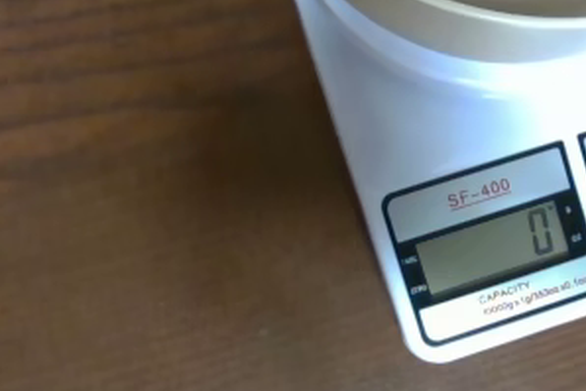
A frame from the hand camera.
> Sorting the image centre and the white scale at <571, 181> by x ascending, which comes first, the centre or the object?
the centre
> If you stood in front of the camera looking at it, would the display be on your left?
yes
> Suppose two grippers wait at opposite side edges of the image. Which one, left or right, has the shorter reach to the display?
right
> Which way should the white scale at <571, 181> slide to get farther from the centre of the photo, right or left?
right
